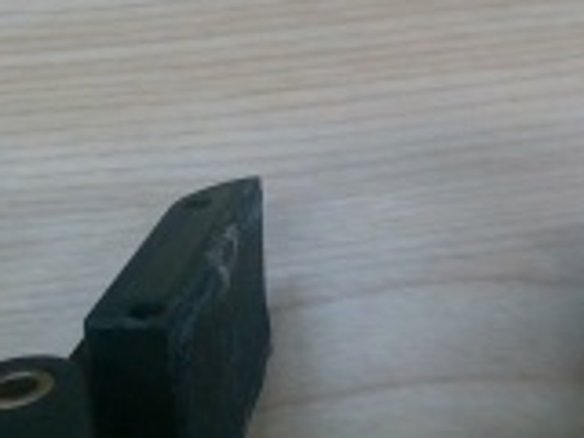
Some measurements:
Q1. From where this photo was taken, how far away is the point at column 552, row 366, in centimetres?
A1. 10.3 cm

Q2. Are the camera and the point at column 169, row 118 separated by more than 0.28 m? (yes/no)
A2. no

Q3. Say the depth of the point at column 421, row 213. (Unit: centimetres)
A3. 11.5 cm

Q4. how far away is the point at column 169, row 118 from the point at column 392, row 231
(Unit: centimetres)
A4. 4.0 cm

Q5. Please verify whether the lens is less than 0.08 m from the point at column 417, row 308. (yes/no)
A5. no

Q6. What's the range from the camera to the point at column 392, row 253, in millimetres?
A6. 113 mm

